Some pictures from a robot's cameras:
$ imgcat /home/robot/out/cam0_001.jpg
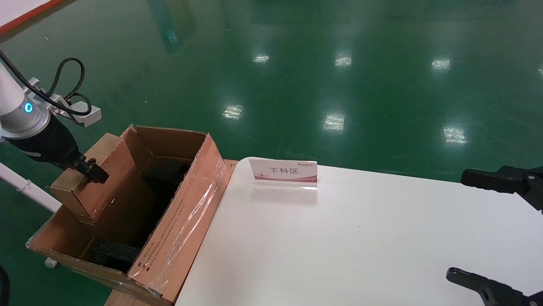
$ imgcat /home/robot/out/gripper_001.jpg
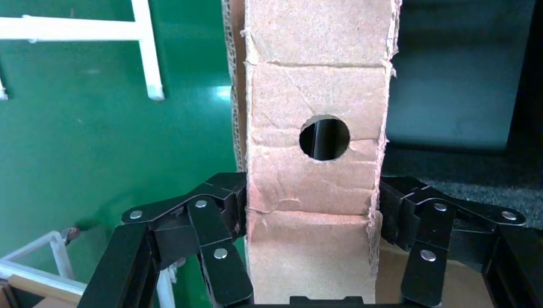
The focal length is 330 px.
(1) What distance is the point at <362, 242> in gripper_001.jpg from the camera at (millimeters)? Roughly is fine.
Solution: 128 millimetres
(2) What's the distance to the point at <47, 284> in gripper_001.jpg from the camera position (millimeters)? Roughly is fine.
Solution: 1494 millimetres
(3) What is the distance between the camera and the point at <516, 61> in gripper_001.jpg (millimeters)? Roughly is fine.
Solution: 329 millimetres
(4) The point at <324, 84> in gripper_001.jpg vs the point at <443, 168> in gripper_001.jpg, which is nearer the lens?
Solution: the point at <324, 84> in gripper_001.jpg
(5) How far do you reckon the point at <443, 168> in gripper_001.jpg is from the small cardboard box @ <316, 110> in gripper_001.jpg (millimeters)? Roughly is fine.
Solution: 286 millimetres
